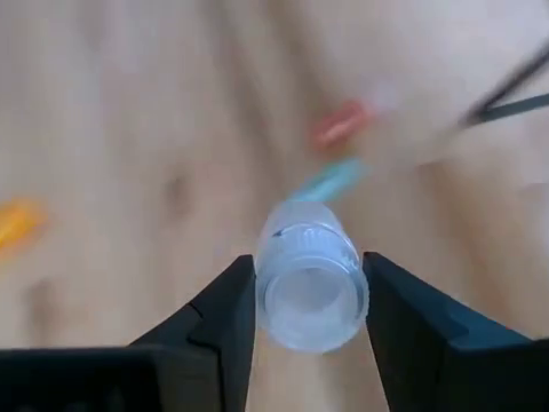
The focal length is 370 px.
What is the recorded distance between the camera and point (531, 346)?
4.3 cm

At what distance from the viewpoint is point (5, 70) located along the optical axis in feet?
0.95

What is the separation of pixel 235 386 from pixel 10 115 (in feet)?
0.98

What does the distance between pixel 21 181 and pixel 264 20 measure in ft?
0.80

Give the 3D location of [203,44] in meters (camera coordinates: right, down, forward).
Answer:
(-0.062, -0.141, 0.322)

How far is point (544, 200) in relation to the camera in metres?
0.32

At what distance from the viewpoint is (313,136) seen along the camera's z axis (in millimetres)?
309

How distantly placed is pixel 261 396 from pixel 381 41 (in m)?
0.32

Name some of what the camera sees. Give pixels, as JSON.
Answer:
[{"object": "clear bottle", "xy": [310, 280]}]

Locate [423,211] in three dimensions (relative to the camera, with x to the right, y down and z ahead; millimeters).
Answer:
(123, 4, 303)

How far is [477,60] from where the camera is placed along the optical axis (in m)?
0.36

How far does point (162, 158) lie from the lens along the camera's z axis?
285mm

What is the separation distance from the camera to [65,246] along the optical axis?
0.837 ft

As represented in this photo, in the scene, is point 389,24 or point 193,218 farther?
point 389,24

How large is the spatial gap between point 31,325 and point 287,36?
0.30 meters

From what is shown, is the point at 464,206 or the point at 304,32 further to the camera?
the point at 304,32

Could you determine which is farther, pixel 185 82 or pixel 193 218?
pixel 185 82

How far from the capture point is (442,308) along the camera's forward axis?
7.1cm
